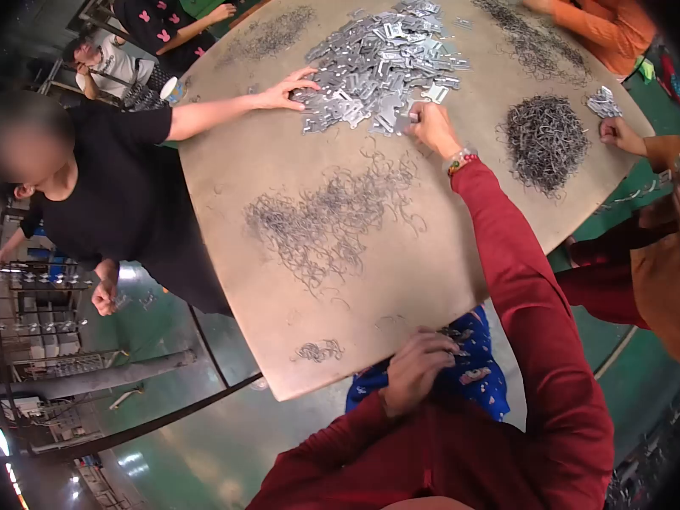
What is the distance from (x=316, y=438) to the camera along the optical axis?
344mm

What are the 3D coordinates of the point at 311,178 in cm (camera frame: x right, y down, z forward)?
(-5.7, -15.3, 50.4)

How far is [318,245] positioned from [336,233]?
41 mm

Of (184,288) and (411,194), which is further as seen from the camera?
(184,288)

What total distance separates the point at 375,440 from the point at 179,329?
1.77 metres

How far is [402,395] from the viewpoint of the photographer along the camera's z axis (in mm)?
284

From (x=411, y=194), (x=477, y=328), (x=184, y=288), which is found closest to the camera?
(x=411, y=194)

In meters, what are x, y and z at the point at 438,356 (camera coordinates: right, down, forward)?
(0.113, 0.116, 0.269)

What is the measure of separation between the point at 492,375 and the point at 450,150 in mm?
459

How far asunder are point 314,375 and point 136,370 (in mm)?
1556

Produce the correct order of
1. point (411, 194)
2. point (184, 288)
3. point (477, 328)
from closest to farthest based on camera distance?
point (411, 194), point (477, 328), point (184, 288)

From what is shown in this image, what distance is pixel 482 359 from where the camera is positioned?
1.648 ft

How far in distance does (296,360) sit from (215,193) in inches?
17.41

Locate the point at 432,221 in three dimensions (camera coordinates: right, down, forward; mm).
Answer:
(158, -57, 423)

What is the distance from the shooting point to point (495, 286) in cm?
28.8

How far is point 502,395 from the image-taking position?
41.8 centimetres

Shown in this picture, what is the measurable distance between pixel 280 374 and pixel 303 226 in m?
0.31

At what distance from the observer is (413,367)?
279 millimetres

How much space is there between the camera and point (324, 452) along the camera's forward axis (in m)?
0.30

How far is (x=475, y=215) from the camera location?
31.3 centimetres

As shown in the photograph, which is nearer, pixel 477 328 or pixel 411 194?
pixel 411 194

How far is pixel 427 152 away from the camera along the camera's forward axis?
429 mm
